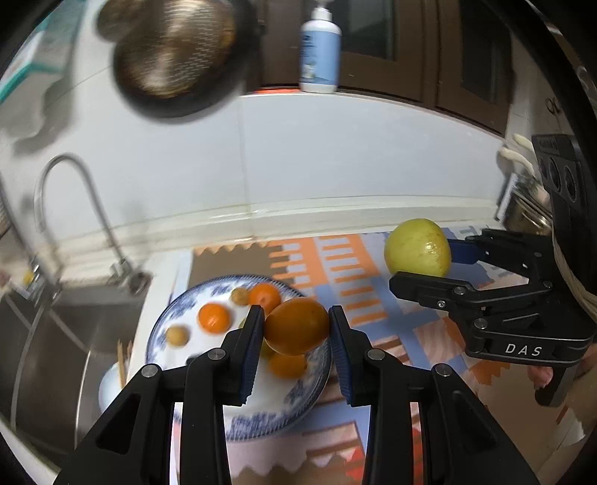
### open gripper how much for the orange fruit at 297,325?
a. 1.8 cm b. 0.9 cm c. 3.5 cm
c

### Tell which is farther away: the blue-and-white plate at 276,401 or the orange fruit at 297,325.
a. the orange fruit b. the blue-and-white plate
b

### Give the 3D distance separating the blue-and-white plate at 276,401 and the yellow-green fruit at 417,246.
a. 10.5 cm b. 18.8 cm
b

